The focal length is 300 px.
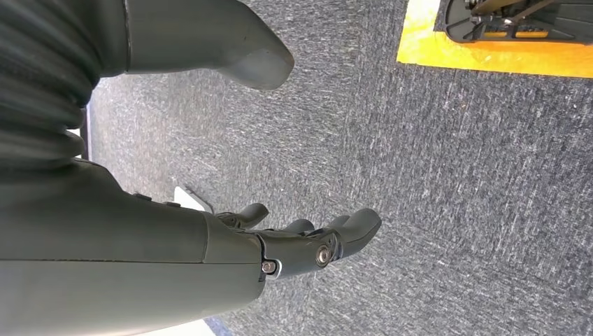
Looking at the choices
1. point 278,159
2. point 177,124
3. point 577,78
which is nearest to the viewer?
point 577,78

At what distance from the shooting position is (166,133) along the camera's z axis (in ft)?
4.162

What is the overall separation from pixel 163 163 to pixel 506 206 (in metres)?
1.256

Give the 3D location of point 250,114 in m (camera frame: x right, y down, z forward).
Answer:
(-0.126, -0.162, 0.848)

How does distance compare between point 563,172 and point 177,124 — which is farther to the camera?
point 177,124

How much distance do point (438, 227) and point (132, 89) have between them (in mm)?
1531

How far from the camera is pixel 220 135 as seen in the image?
0.969m

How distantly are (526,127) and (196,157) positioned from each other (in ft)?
3.175

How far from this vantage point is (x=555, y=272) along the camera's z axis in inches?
16.33

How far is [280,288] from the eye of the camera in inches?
33.25

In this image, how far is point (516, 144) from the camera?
1.406ft

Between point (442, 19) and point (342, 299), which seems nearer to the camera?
point (442, 19)

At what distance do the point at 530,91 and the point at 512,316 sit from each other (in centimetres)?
33.5

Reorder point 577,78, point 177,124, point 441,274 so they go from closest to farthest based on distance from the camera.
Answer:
point 577,78 < point 441,274 < point 177,124

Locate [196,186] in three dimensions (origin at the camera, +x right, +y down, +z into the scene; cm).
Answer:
(-37.2, 5.4, 112.7)

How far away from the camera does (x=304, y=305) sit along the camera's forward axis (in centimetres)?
78.2

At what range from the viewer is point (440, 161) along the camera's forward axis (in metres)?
0.505

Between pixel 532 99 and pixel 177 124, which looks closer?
pixel 532 99

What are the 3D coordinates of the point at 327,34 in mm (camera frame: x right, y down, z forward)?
(68, -291, 635)

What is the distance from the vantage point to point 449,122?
48.8cm

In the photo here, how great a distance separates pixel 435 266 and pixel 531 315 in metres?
0.142

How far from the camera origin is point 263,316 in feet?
3.016

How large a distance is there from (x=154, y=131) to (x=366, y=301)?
3.808ft
